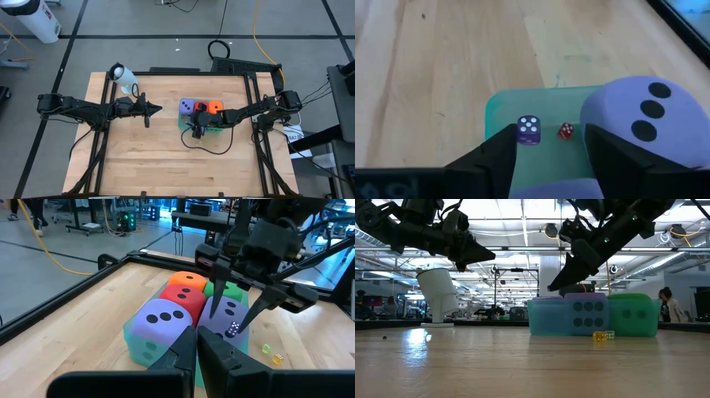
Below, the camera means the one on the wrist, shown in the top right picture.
Question: Determine whether the gripper is lined up with the tiny red die at pixel (565, 131) to a tolerance of 3 cm. Answer yes or no.
Answer: No.

Question: Approach-axis distance from fingertips to the flat translucent teal tray at pixel (505, 105), please. Give it in cm.
Answer: 10.1 cm.

Question: Does the flat translucent teal tray at pixel (505, 105) lie left or right of the jaws?
Answer: Left.

Question: The small translucent purple die at pixel (528, 130), left of the hand or right of it?
Answer: Left.

Question: If the hand keeps moving straight where it points, how far until the fingertips are level with the tiny red die at pixel (565, 131) in cm?
Answer: 8.2 cm.

